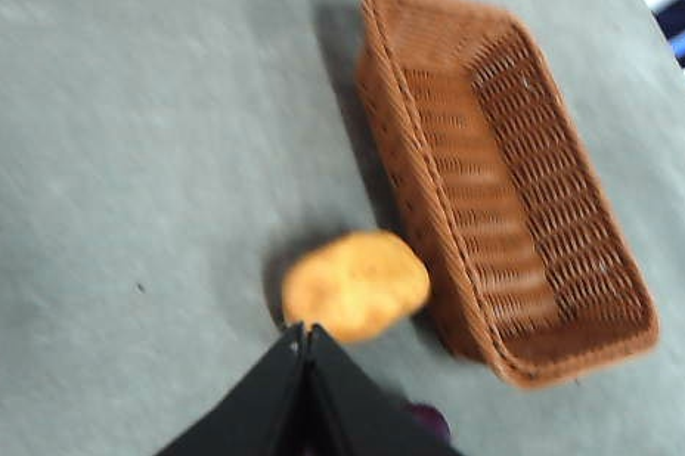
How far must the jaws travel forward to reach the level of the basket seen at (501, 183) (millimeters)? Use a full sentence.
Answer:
Counting only the direction the gripper points, the basket seen at (501, 183) is ahead of the jaw tips by 400 millimeters.
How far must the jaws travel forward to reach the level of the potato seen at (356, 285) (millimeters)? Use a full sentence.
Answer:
Counting only the direction the gripper points, the potato seen at (356, 285) is ahead of the jaw tips by 199 millimeters.
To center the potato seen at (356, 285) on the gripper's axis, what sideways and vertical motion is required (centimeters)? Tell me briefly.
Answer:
Shift 2.7 centimeters right and 8.7 centimeters down.
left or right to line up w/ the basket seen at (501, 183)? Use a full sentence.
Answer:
Measured against the claw, the basket seen at (501, 183) lies right.
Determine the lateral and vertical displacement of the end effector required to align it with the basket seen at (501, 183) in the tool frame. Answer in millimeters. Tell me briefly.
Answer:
Go 158 millimeters right and 96 millimeters down.
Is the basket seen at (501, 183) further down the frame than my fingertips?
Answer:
No.
